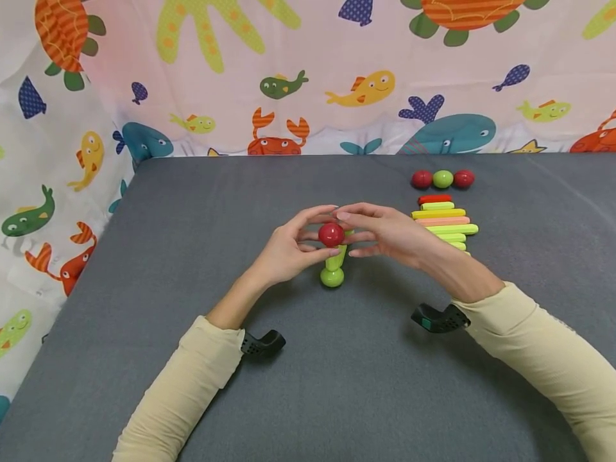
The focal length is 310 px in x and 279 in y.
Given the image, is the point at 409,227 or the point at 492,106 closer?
the point at 409,227

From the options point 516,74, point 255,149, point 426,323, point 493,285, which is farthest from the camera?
point 255,149

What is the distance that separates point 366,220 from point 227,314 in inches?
8.04

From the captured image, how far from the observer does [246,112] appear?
583 millimetres

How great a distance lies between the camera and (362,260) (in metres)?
0.49

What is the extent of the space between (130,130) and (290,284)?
497 mm

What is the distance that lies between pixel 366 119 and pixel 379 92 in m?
0.06

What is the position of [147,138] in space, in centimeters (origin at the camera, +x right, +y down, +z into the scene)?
(-34.4, -22.0, 65.8)

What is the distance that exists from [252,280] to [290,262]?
0.172 ft

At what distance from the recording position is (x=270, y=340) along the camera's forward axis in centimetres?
38.1

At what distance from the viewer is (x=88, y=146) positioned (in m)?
0.49

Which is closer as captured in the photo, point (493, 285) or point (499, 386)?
point (493, 285)

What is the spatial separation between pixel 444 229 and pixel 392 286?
136mm

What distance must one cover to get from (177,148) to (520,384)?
2.379 ft

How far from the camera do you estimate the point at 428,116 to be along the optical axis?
569mm

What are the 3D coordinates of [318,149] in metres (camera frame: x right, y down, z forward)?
(0.020, -0.185, 0.639)

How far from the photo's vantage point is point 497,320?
1.014ft

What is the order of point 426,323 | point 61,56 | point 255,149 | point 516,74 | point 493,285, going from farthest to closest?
point 255,149, point 516,74, point 61,56, point 426,323, point 493,285

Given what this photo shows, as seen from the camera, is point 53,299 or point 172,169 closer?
point 53,299

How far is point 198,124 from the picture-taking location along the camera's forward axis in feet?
1.98

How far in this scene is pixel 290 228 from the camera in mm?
388

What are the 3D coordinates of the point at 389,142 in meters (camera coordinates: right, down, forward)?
(0.161, -0.194, 0.619)

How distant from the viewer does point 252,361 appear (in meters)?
0.40
